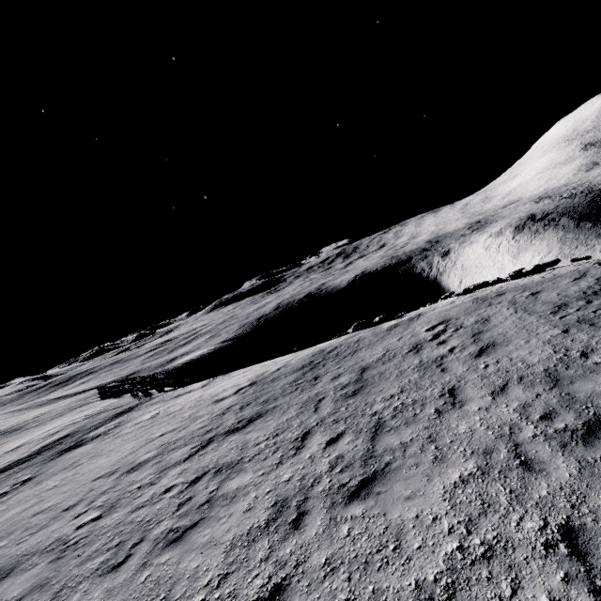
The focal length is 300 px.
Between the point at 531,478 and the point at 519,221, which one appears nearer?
the point at 531,478

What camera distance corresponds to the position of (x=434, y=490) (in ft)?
16.9

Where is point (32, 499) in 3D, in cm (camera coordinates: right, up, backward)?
(-1064, -788, -1193)

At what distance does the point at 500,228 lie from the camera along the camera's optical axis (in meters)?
76.1

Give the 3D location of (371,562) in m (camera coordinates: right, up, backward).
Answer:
(1.04, -3.85, -4.42)

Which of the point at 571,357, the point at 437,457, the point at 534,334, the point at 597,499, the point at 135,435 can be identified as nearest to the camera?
the point at 597,499

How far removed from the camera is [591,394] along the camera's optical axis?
590 centimetres

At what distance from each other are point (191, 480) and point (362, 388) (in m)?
5.82

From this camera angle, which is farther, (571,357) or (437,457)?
(571,357)

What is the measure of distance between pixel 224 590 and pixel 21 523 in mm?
10232

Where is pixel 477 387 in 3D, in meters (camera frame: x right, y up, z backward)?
(4.44, -2.18, -7.54)

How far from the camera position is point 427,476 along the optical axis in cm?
550

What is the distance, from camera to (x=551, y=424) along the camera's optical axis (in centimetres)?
556

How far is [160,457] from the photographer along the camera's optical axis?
1095cm

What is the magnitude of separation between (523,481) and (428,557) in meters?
1.94

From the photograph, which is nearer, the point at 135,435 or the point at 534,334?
the point at 534,334

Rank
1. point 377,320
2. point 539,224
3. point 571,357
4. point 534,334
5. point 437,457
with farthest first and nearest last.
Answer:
point 539,224, point 377,320, point 534,334, point 571,357, point 437,457

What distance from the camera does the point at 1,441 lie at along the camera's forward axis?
93.3 feet

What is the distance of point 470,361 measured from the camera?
895 cm

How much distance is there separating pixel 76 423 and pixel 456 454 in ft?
94.3

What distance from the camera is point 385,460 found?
249 inches

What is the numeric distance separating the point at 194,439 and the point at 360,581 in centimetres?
873

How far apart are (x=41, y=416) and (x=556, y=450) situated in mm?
47328
